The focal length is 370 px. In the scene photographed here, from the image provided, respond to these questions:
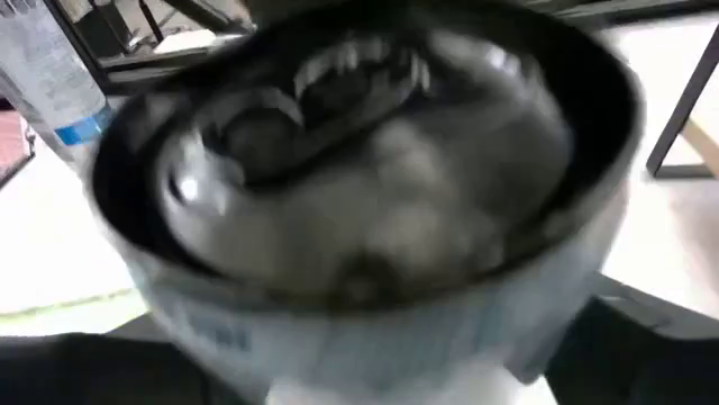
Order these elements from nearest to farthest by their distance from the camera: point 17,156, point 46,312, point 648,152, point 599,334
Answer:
point 599,334, point 46,312, point 648,152, point 17,156

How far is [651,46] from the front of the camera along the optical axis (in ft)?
1.135

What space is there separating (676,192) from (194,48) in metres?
0.521

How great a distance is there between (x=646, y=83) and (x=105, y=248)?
0.446 meters

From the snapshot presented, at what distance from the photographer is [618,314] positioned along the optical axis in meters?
0.067

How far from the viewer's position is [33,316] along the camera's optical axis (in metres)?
0.221

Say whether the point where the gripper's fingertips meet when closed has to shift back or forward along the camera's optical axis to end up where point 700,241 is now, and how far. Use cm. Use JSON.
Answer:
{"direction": "forward", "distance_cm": 8.5}

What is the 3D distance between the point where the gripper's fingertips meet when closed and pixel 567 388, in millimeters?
52

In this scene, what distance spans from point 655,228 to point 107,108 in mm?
418

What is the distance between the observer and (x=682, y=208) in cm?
21.0

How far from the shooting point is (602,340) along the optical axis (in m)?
0.070

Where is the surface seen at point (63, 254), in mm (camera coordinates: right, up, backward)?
(-210, -37, -256)

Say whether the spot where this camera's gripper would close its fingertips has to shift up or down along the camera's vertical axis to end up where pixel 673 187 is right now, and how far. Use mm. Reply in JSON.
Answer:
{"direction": "up", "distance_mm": 28}

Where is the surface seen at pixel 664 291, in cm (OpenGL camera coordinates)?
(15.1, -4.4, -17.7)

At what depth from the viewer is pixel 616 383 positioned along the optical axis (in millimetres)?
67

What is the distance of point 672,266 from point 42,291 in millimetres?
372

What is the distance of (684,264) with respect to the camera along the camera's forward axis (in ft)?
0.608

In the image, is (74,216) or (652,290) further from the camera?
(74,216)

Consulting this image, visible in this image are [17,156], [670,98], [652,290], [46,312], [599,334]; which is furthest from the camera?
[17,156]

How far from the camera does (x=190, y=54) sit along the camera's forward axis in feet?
1.522

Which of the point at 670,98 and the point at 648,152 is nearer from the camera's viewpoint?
the point at 648,152

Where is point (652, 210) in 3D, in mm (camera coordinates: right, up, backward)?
(173, -5, -212)

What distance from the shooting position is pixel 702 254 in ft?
0.616

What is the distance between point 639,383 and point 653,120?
28.5cm

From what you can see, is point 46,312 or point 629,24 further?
point 629,24

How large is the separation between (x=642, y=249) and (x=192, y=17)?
0.440 metres

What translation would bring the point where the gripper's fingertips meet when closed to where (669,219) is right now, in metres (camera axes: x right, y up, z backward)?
(0.167, 0.009, -0.097)
